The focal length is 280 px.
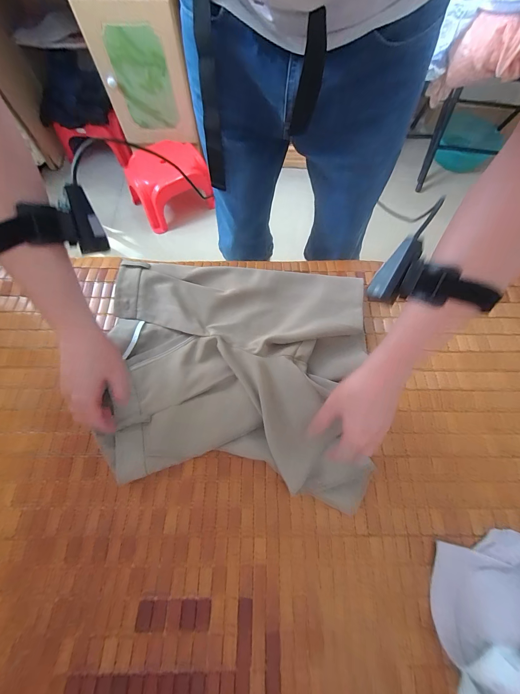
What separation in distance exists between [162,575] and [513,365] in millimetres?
628

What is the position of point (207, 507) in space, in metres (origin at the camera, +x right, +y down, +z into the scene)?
(-0.075, 0.227, 0.392)

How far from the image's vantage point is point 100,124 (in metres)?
1.217

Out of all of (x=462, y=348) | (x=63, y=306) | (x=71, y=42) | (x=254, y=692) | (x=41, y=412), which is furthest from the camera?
(x=71, y=42)

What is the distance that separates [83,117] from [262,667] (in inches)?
69.24

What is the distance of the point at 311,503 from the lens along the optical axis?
1.293 ft

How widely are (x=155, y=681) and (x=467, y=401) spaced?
56.4 centimetres

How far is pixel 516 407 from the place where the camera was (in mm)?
448

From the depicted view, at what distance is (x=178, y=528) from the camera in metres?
0.380

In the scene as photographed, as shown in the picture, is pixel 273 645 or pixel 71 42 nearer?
pixel 273 645

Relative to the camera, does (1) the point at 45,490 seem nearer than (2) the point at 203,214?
Yes

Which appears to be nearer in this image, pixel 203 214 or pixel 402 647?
pixel 402 647

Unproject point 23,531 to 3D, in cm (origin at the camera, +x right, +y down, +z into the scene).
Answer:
(-32.0, 24.9, 37.4)

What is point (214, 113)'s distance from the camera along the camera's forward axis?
43.7cm

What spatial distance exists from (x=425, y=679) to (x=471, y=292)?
0.451 metres

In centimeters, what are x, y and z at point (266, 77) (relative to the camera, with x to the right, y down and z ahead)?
(0.8, -37.9, 38.9)

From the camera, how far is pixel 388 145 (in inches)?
17.83

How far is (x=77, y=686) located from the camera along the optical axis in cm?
31.8

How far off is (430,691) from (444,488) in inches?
8.78

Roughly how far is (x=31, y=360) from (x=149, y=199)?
84.7 cm

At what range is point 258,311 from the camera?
49.9 centimetres

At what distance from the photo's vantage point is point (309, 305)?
1.630ft

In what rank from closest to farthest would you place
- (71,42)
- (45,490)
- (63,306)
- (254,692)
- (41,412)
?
1. (63,306)
2. (254,692)
3. (45,490)
4. (41,412)
5. (71,42)
